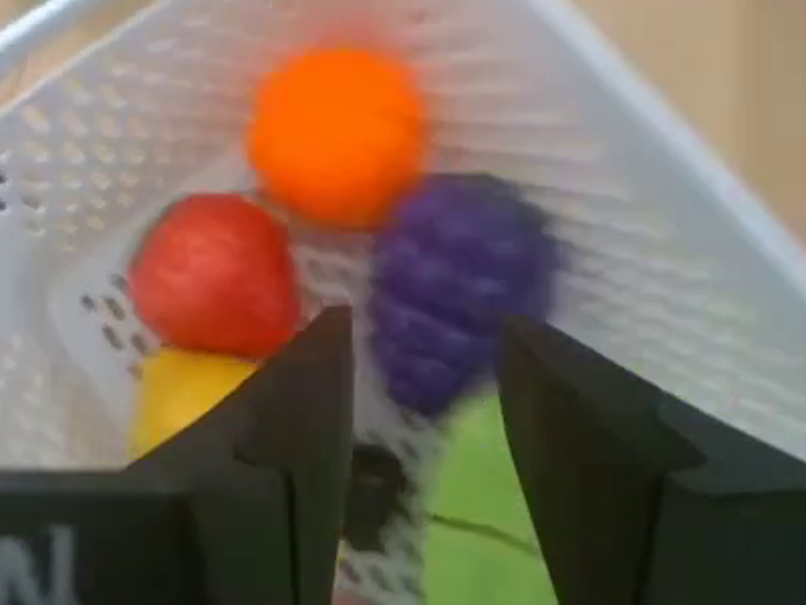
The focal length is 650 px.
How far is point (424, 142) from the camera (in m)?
0.179
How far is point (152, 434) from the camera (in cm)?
15.6
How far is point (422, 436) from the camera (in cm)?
18.9
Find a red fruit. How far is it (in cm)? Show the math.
Location: (212, 269)
Edge pixels: (129, 275), (295, 275)
Size in pixels = 295 - 129 = 166 px
Physical size ~ 4.2 cm
Depth = focal length * physical size / size in pixels = 650 * 4.2 / 166 = 16.4 cm
